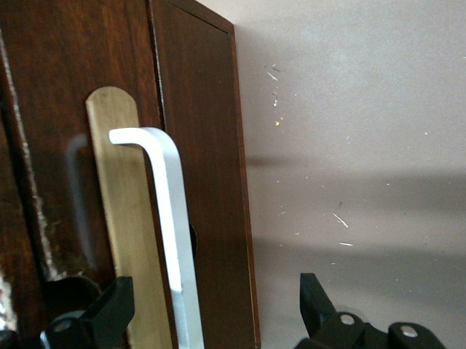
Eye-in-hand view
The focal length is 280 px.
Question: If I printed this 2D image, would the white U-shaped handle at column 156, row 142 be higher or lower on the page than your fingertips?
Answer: higher

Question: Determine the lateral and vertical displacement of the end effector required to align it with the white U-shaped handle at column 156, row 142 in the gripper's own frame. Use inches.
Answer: left 1.0in, then up 3.2in

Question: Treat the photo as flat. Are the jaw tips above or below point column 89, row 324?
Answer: above

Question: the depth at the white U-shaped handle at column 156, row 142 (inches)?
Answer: about 5.1in

